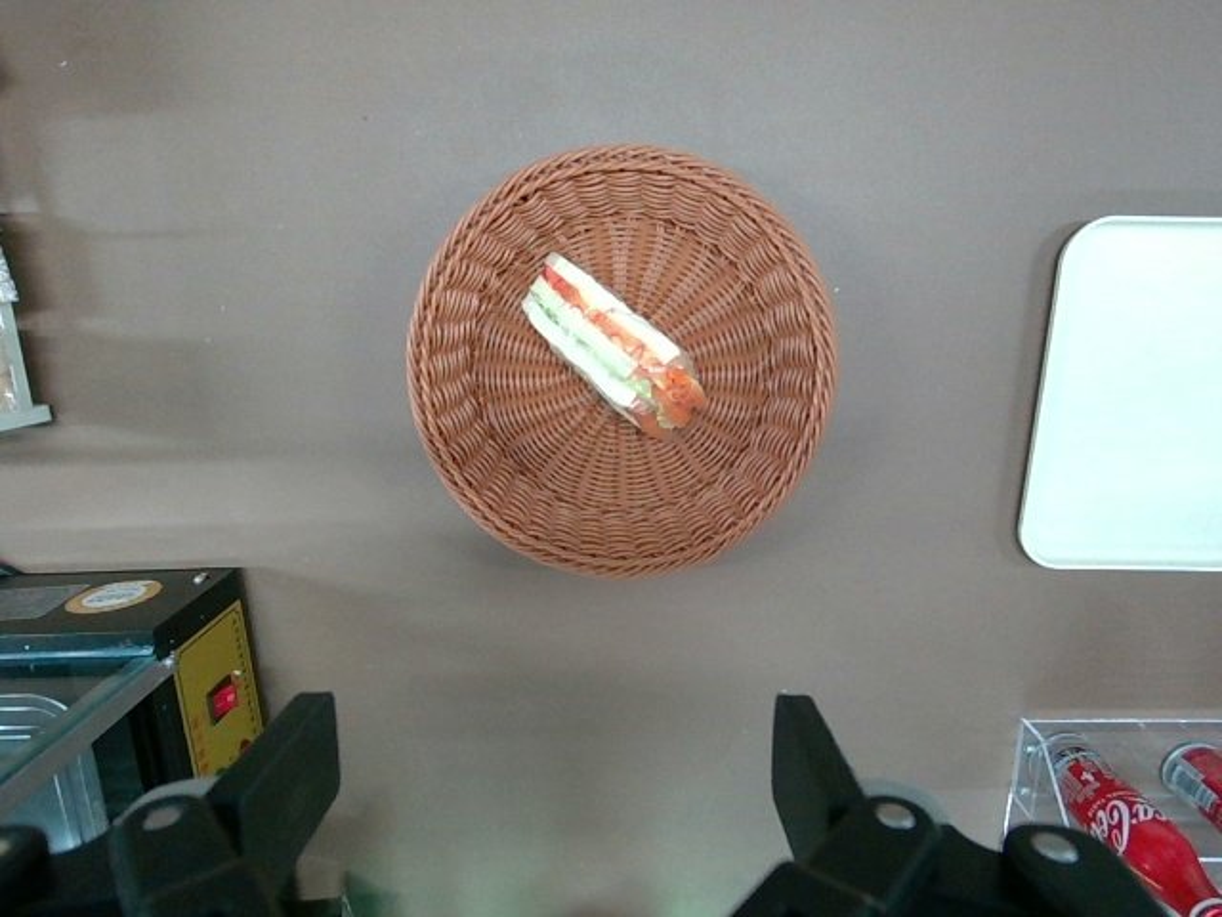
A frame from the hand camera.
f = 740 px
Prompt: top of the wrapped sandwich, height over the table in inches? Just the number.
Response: 5.2

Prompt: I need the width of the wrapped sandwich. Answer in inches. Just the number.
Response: 1.9

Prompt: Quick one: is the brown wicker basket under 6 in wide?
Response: No.

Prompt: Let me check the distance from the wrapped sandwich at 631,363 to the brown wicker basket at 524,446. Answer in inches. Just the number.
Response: 6.1

